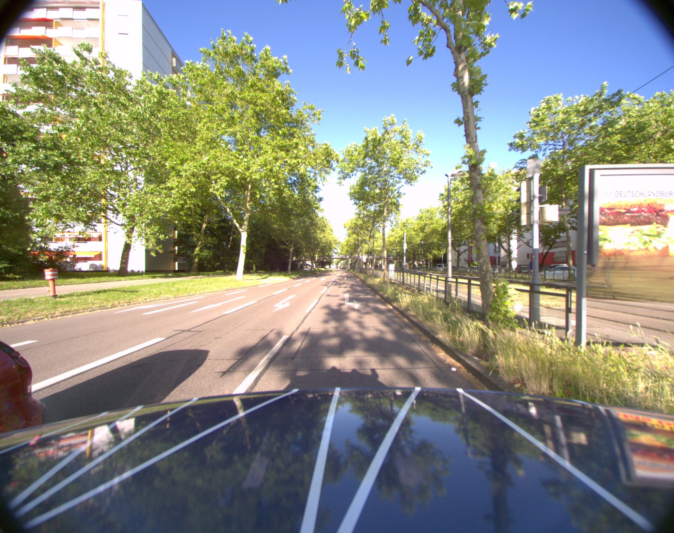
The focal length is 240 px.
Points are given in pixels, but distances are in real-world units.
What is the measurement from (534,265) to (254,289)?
1755 cm

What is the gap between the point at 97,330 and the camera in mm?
6981

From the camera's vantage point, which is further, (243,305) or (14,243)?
(14,243)

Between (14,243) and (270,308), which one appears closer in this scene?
(270,308)

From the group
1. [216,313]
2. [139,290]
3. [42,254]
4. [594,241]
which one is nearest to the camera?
[594,241]

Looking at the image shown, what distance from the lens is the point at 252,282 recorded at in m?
22.4

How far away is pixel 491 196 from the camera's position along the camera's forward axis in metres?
4.22

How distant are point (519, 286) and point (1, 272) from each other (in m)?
30.9

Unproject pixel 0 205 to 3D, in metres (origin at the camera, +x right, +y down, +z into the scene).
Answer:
(-19.48, -3.66, 13.66)

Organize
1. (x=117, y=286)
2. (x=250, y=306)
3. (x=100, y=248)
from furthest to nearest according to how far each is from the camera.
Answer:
(x=100, y=248), (x=117, y=286), (x=250, y=306)

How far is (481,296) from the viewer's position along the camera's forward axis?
13.8 feet

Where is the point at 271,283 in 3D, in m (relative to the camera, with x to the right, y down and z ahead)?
(-6.91, 1.51, 24.39)

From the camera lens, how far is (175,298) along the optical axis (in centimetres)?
1324

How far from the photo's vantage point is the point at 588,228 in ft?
10.5

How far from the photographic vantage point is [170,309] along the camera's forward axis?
407 inches

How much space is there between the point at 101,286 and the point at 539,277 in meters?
22.1

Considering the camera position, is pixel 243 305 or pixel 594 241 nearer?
pixel 594 241

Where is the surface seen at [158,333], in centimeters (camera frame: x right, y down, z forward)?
(-499, 178, 657)

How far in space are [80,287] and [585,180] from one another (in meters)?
22.4

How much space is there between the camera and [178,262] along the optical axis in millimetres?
41859

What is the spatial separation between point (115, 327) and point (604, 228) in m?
11.5

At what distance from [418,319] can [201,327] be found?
21.0 ft

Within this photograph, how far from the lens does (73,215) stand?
13722 mm
